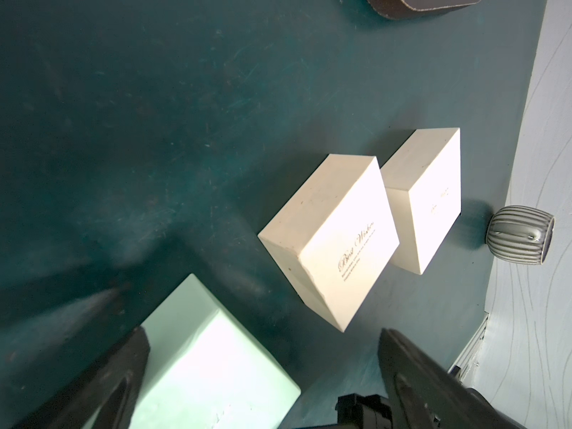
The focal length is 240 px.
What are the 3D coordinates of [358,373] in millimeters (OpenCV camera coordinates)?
(78, 164, 278)

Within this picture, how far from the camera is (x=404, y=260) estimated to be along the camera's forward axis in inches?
9.31

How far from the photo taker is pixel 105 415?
75mm

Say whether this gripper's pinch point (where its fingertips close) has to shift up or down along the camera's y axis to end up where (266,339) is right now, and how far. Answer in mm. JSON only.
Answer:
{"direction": "down", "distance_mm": 34}

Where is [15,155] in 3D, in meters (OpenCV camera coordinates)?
(-0.093, -0.019, 0.074)

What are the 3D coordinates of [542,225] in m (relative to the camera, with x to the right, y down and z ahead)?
(0.420, 0.016, 0.434)

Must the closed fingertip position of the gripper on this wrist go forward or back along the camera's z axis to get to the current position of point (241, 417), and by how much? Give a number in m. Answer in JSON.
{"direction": "forward", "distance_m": 0.022}

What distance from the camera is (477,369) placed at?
74.7 cm

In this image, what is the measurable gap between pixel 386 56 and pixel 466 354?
0.699m

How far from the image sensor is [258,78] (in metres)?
0.127

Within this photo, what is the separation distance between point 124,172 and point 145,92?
0.107 feet

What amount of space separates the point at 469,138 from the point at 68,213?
17.03 inches

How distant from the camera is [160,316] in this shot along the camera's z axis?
0.109 meters

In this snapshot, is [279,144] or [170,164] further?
[279,144]

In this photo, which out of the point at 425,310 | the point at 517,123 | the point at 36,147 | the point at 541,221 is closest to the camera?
the point at 36,147

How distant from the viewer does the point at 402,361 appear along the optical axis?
8.6 centimetres

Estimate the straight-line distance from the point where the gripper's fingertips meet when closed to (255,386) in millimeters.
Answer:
40

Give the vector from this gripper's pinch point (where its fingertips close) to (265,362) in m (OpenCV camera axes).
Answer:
(-0.003, 0.022, 0.026)

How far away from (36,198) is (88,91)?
0.136ft

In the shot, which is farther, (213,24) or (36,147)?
(213,24)

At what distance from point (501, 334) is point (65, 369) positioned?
0.906m

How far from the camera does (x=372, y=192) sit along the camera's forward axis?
15.4 centimetres

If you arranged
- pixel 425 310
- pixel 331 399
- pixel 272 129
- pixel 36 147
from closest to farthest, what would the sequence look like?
pixel 36 147 → pixel 272 129 → pixel 331 399 → pixel 425 310

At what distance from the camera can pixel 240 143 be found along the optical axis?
0.420ft

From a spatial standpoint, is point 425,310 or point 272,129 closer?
point 272,129

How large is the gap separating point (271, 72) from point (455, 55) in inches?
9.72

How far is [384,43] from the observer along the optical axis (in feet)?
0.620
